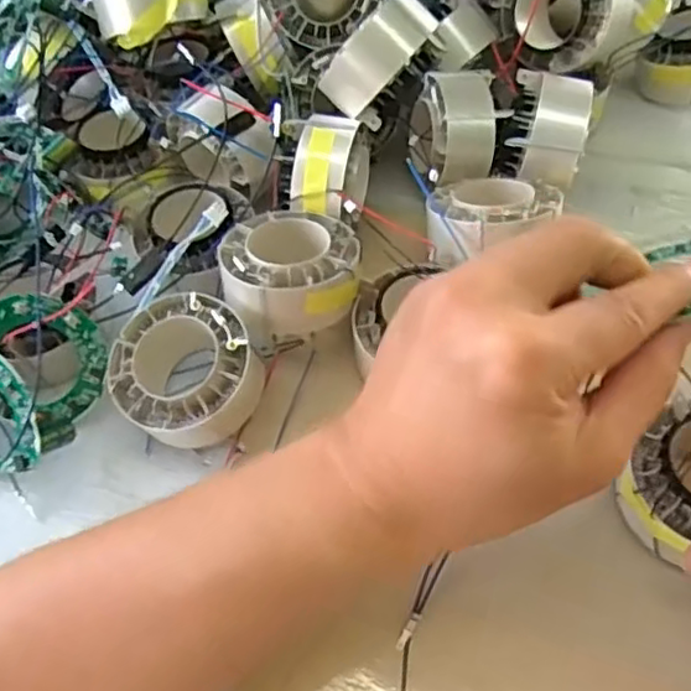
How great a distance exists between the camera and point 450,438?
232 mm

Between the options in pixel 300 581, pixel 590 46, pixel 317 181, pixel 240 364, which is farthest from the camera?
pixel 590 46

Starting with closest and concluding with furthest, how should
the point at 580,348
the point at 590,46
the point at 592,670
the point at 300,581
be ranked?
the point at 580,348
the point at 300,581
the point at 592,670
the point at 590,46

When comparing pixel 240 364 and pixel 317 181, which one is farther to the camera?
pixel 317 181

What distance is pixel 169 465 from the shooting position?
1.189 feet

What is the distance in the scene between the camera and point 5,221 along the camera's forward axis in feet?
1.391

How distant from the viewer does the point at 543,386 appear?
221mm

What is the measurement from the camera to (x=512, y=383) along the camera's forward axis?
0.220 m

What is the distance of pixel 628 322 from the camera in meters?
0.239

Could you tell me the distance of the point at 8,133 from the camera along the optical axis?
450 mm

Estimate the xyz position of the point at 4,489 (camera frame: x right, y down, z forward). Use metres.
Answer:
(-0.157, 0.066, 0.345)

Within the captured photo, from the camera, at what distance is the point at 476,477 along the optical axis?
0.235 metres

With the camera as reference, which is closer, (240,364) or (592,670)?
(592,670)

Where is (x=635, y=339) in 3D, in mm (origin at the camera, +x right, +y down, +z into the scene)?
(92, -2, 243)

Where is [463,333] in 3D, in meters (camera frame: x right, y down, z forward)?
(0.036, -0.004, 0.230)

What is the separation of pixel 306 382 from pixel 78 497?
11.8 cm

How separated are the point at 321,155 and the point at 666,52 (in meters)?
0.246

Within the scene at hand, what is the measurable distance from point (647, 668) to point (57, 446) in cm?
26.0

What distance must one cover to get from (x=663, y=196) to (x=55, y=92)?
0.365 m

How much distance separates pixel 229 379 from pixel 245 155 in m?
0.134

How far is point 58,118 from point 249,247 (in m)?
0.192

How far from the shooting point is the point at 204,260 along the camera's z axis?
0.386m

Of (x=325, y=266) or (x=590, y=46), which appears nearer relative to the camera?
(x=325, y=266)
